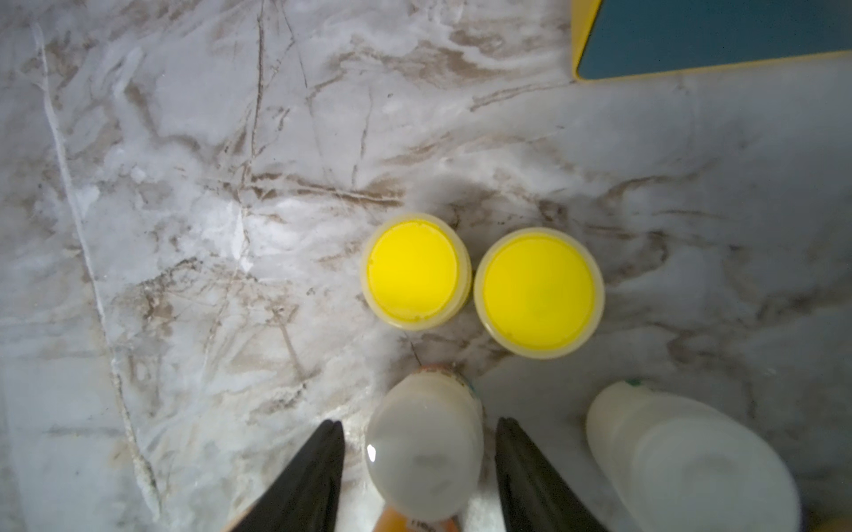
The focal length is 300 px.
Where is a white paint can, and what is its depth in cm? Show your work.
Position in the image: (427, 446)
Edge pixels: (366, 447), (484, 447)
Span in the image = 484 − 366 = 118 px
True span ≈ 3.4 cm
Depth = focal length × true span ÷ span in the image = 300 × 3.4 ÷ 118 = 8.6 cm
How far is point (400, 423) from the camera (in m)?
0.085
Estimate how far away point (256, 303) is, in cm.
13.9
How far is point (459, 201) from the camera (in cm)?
12.3
